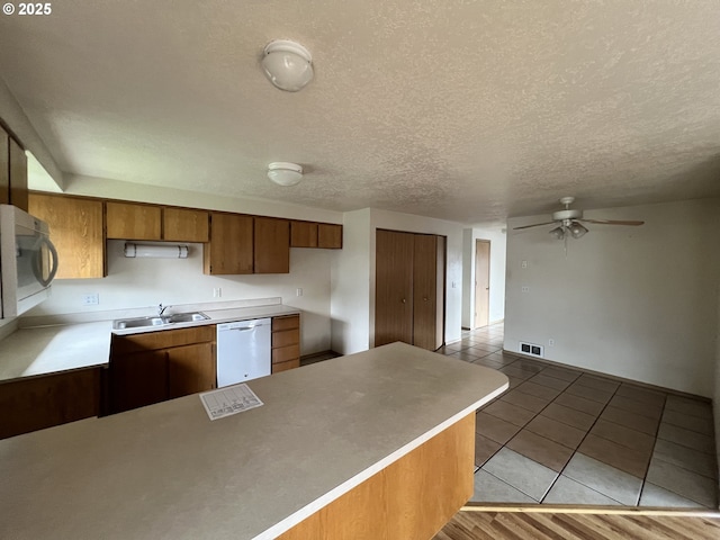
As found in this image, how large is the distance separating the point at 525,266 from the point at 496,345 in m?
1.58

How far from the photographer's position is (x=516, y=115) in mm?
1464

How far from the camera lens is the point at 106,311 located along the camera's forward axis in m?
2.88

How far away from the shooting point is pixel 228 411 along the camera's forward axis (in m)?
1.10

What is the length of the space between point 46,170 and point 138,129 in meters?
0.95

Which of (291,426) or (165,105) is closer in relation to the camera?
(291,426)

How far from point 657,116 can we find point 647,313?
3.22 meters

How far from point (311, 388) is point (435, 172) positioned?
197 cm

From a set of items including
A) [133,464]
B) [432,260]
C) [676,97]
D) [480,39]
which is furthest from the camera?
[432,260]

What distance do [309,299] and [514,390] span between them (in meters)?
3.00

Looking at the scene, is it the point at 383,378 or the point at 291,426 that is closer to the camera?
the point at 291,426

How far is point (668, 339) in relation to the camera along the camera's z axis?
342cm

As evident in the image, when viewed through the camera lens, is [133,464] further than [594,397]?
No

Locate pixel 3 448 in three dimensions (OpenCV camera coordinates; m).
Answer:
(-1.08, 0.54, 0.86)

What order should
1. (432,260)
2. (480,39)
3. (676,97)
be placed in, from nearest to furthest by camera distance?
(480,39) < (676,97) < (432,260)

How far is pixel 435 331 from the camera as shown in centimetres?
499

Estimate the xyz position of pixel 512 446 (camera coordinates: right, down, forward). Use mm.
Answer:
(1298, 1499, 2406)

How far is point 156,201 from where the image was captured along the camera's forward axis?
2.94 metres

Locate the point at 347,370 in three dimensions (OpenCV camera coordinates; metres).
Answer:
(-0.07, 0.55, 1.53)

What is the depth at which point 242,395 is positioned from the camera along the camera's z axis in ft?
4.05

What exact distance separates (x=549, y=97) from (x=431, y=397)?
1472 millimetres

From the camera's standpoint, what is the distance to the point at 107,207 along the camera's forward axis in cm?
266

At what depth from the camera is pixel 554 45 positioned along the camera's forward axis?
100 cm
